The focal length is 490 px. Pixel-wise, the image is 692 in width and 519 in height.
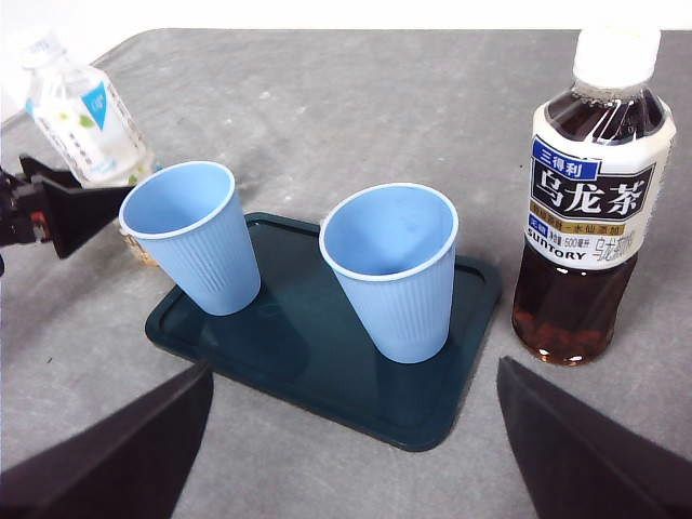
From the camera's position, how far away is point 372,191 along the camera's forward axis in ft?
1.020

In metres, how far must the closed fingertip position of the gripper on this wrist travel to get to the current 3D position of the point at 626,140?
0.162

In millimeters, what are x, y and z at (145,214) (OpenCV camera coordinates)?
(-155, -32, 361)

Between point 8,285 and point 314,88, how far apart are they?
414mm

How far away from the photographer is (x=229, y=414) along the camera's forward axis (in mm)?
344

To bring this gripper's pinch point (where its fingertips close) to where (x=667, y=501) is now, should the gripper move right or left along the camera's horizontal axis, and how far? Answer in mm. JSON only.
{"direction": "right", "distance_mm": 42}

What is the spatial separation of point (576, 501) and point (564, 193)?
168 millimetres

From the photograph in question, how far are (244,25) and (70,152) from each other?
561mm

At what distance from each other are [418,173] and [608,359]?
0.244m

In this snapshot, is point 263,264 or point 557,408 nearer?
point 557,408

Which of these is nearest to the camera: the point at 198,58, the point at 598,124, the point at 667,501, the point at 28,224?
the point at 667,501

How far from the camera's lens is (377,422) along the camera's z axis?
313 mm

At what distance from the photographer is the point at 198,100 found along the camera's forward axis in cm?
67.7

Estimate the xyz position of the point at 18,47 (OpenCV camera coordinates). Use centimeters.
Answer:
(-22.5, -14.2, 32.6)

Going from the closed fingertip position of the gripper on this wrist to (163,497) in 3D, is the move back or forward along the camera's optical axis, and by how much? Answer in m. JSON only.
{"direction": "back", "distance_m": 0.025}

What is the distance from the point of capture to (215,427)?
34.0 cm

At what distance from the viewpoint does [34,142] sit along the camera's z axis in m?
0.688

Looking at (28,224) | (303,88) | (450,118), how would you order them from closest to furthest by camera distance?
(28,224), (450,118), (303,88)

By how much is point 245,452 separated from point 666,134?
297mm

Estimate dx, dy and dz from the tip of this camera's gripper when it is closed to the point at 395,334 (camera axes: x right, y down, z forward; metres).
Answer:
(0.024, 0.019, 0.182)

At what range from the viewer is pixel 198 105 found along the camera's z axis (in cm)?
66.7

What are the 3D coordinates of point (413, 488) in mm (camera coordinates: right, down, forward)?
(35, 136, 289)

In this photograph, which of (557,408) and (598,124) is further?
(598,124)

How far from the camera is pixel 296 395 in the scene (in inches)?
13.25

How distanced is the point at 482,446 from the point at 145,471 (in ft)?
0.819

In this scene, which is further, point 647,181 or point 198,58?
point 198,58

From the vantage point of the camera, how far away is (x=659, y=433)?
0.931 ft
